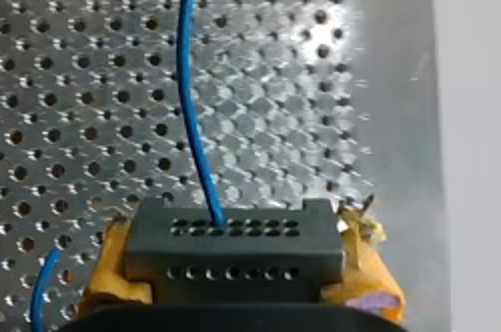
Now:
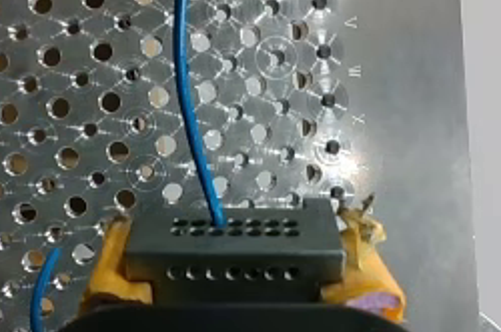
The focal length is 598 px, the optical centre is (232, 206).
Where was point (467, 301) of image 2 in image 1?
[444, 318]
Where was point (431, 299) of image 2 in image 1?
[418, 315]
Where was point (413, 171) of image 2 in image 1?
[406, 221]
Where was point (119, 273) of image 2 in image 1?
on the gripper
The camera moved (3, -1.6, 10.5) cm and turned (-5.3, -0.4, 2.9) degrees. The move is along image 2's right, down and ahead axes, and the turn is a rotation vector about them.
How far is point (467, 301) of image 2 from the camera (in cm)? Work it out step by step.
Match in image 1: (444, 318)
Lens distortion: small
With the camera's turn undone = (444, 318) rotated by (5.3, 0.4, -2.9) degrees = (450, 251)
Parallax in y = 251 − 301 = -50 px
Pixels from centre = 251 − 206 = 45 px
Depth = (focal length × move down − pixels from centre × move ahead) / parallax = (598 × (-1.6) − 45 × 10.5) / (-50) = (-956.8 − 472.5) / (-50) = -1429.3 / (-50) = 28.6 cm
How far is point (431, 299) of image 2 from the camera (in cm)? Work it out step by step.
Match in image 1: (418, 315)
Lens distortion: small
With the camera's turn undone = (418, 315) rotated by (5.3, 0.4, -2.9) degrees = (424, 249)
Parallax in y = 249 − 299 = -50 px
Pixels from centre = 249 − 206 = 43 px
Depth = (focal length × move down − pixels from centre × move ahead) / parallax = (598 × (-1.6) − 43 × 10.5) / (-50) = (-956.8 − 451.5) / (-50) = -1408.3 / (-50) = 28.2 cm
